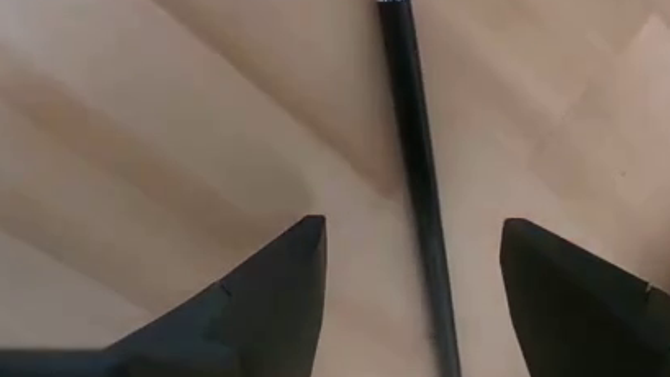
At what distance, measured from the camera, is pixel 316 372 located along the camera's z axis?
0.13 m

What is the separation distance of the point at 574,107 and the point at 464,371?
0.237 feet

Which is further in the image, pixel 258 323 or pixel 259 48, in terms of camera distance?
pixel 259 48

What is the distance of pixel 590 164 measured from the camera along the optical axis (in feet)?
0.41

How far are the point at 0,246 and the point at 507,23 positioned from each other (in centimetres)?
10.8

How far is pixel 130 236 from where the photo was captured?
0.349ft

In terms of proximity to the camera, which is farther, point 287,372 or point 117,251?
point 117,251

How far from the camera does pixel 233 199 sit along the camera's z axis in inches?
4.27

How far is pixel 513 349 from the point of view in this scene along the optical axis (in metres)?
0.14

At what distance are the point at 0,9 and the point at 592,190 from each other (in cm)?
12.8

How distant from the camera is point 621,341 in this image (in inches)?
2.45

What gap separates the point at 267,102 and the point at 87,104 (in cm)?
3.2

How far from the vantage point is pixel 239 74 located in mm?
100

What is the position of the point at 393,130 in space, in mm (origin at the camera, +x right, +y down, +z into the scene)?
(13, -12, 111)

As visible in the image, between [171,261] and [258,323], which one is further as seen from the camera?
[171,261]

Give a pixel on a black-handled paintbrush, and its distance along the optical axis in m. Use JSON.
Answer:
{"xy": [407, 84], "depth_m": 0.105}

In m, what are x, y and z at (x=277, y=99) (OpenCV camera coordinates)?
(-0.011, -0.017, 0.103)

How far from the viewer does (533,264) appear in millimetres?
86
